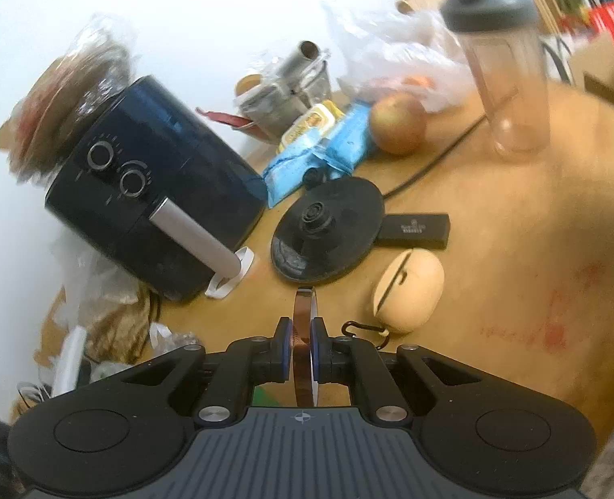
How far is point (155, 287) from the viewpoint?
1.273 feet

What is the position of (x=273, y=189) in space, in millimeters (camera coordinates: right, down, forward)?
(-49, -87, 423)

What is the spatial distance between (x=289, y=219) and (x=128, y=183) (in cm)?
19.7

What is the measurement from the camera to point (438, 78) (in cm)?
30.1

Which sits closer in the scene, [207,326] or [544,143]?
[544,143]

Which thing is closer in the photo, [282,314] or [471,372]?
[471,372]

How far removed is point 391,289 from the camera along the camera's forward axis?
0.644ft

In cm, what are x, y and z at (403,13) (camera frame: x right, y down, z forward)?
(15.1, -36.3, 33.2)

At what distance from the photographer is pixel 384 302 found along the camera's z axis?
0.647 ft

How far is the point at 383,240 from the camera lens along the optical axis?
0.26 m

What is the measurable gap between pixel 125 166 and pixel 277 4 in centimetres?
62.7

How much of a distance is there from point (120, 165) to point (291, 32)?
0.60 m

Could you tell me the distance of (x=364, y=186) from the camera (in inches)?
12.37

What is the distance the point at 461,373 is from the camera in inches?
2.86

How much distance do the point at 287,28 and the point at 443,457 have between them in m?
0.84

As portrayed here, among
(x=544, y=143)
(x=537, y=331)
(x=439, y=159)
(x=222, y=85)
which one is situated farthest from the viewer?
(x=222, y=85)

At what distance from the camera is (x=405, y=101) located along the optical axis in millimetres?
288

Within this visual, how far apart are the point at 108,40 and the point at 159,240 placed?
0.26 metres

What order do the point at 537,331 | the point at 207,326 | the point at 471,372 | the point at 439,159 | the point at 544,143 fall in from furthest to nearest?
the point at 207,326
the point at 439,159
the point at 544,143
the point at 537,331
the point at 471,372

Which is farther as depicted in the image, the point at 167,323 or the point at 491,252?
the point at 167,323

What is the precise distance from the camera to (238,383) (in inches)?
2.71

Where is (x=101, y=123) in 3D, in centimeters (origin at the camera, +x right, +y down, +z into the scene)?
(-22.5, -14.0, 24.6)

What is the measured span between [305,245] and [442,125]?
8.84 inches
